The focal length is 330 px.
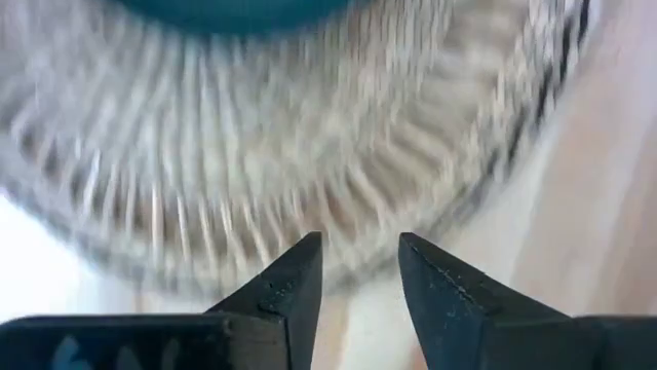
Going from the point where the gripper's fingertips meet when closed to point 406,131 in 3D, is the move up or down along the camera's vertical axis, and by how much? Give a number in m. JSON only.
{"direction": "up", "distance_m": 0.051}

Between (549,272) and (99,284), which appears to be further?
(99,284)

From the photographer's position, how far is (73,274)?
9.04 inches

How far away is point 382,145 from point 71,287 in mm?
237

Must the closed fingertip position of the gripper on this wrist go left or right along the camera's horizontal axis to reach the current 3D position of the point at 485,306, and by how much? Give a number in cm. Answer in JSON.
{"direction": "right", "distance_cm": 1.8}

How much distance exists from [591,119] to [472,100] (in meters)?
0.06

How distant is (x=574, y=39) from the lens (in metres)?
0.17

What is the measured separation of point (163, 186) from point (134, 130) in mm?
38

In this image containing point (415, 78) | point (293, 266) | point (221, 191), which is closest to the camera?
point (293, 266)

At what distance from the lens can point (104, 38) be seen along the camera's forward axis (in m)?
0.19

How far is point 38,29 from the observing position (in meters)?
0.19

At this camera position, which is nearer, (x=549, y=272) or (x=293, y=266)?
(x=293, y=266)

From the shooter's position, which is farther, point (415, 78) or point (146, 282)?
point (146, 282)

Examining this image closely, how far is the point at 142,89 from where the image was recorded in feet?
0.64

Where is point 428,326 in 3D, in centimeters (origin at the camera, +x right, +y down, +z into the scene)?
(2.4, 3.4, 8.2)

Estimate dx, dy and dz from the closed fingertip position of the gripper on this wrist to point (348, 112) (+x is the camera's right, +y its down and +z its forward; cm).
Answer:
(0.0, -6.2, 7.7)

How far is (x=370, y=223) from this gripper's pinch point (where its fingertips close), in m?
0.09

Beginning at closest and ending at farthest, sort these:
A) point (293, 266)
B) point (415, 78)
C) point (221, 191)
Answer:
point (293, 266)
point (415, 78)
point (221, 191)

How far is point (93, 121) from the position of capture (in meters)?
0.20

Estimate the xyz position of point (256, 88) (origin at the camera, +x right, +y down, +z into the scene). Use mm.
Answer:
(-43, -57, 189)

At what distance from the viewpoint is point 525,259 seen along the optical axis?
192 millimetres

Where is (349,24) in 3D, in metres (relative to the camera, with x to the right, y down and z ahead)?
(0.010, -0.087, 0.176)

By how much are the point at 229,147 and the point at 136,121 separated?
0.193ft

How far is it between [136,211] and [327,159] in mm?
129

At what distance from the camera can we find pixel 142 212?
0.696ft

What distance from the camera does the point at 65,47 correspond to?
193mm

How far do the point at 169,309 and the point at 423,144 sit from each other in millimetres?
199
